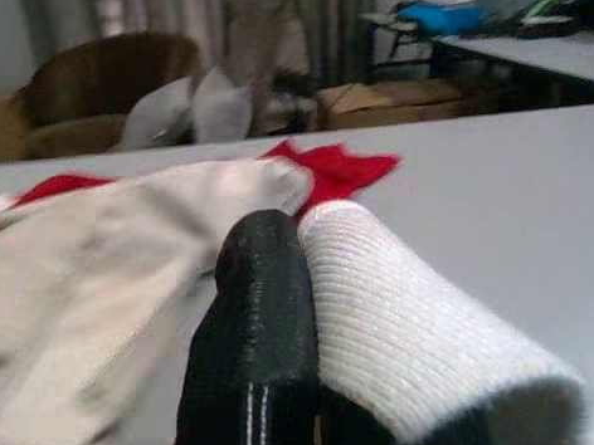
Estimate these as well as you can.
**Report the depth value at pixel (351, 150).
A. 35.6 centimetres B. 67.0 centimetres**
B. 67.0 centimetres

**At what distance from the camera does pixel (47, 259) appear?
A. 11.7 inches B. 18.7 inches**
A. 11.7 inches

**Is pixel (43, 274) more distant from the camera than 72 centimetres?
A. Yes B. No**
B. No

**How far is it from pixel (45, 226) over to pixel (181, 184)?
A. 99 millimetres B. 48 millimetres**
A. 99 millimetres

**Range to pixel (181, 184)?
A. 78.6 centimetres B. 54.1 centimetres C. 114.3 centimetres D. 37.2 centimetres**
D. 37.2 centimetres

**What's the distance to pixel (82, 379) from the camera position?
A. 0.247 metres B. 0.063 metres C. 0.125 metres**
A. 0.247 metres

